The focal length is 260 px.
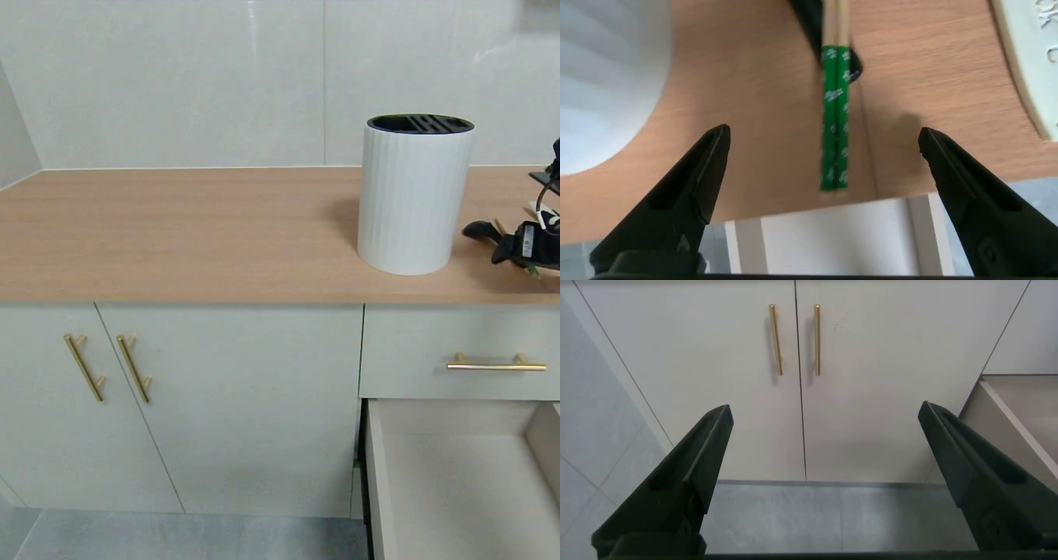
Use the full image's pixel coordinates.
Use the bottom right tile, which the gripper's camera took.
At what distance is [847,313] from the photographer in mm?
463

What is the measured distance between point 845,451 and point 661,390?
1.675 feet

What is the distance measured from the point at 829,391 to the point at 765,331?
19.7cm

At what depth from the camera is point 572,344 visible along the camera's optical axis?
471 millimetres

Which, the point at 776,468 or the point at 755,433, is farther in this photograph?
the point at 776,468

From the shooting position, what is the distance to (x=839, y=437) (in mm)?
703

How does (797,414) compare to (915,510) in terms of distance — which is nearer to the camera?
(797,414)

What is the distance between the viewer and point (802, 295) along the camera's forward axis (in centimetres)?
44.0

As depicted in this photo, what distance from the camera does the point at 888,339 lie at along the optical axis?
1.631ft

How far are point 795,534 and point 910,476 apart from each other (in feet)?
1.396

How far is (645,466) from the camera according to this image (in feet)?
2.215

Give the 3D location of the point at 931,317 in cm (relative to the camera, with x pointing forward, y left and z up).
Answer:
(46.5, -22.8, 19.9)

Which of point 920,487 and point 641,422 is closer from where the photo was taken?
point 641,422

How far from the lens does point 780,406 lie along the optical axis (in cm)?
62.4

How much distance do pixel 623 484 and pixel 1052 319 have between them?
987 mm

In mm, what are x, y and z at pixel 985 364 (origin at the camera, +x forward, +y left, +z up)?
(533, -378, 128)

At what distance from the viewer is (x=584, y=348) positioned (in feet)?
1.619
